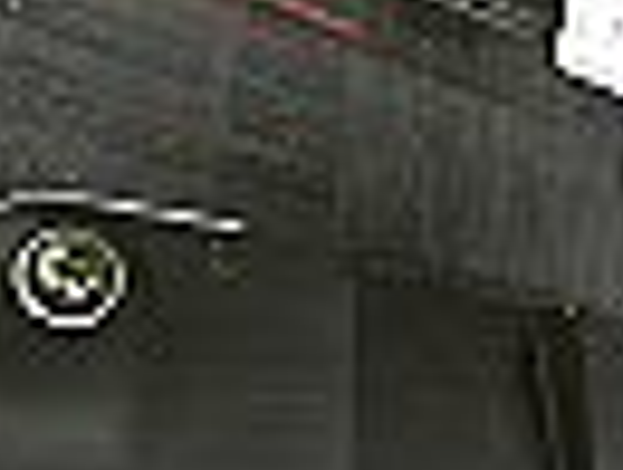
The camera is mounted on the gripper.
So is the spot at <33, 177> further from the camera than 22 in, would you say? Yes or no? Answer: yes
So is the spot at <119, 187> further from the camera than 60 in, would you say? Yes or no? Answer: no
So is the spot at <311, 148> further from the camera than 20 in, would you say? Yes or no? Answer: yes
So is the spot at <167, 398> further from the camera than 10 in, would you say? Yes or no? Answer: yes
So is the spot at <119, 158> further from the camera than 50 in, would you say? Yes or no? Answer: no
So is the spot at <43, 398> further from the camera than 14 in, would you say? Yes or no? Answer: yes
